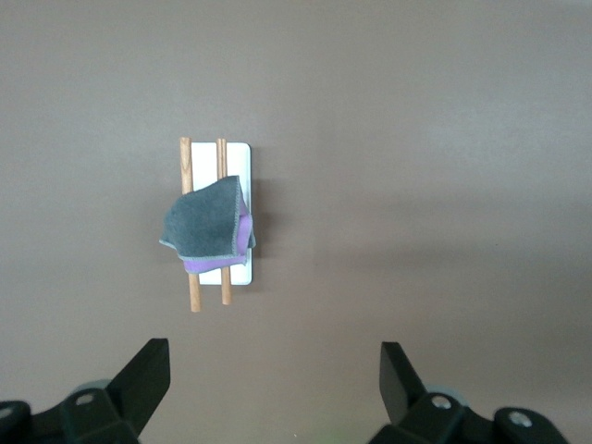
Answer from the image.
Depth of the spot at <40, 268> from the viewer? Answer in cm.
62.7 cm
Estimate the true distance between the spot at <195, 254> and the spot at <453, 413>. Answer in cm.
40.8 cm
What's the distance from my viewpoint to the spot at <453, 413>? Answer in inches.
3.9 in
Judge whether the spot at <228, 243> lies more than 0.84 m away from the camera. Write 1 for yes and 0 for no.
0
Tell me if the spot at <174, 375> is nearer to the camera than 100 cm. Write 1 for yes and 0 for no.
1
